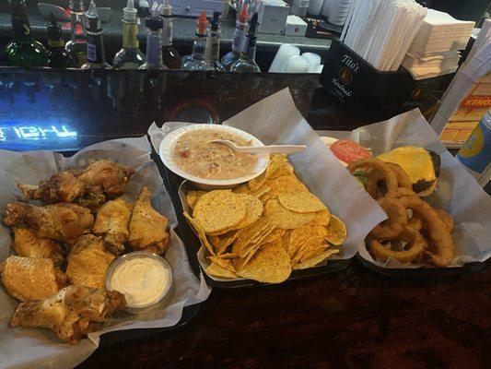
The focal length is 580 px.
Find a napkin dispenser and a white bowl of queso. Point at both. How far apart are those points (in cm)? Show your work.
Napkin dispenser: pixel (372, 85), depth ≈ 99.9 cm
White bowl of queso: pixel (211, 157), depth ≈ 82.6 cm
Gap across the image ≈ 29.6 cm
Depth gap = 99.9 - 82.6 = 17.3 cm
Straight-line distance = √(gap across the image² + depth gap²) = √(29.6² + 17.3²) = 34.3 cm
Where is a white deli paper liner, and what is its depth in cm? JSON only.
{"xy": [305, 164], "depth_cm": 83.6}
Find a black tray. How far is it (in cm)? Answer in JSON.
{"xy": [196, 244], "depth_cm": 72.3}
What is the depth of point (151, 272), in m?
0.67
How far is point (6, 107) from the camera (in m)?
0.82
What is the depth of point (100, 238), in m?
0.70
